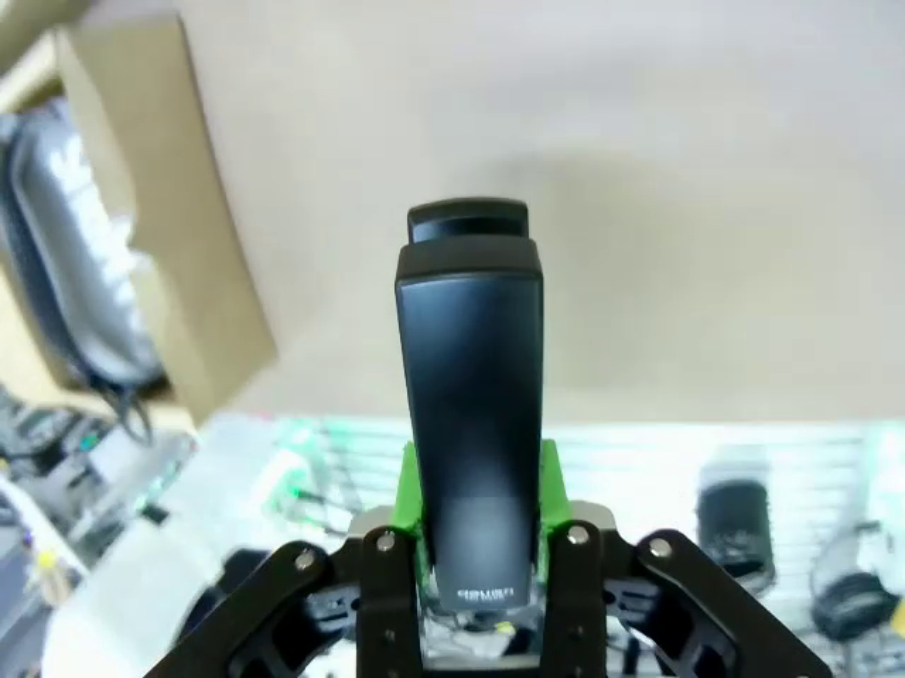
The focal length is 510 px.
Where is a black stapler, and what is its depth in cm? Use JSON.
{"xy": [470, 367], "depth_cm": 10.4}
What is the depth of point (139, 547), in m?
0.44
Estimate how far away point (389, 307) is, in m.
0.28
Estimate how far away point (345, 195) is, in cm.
25.4
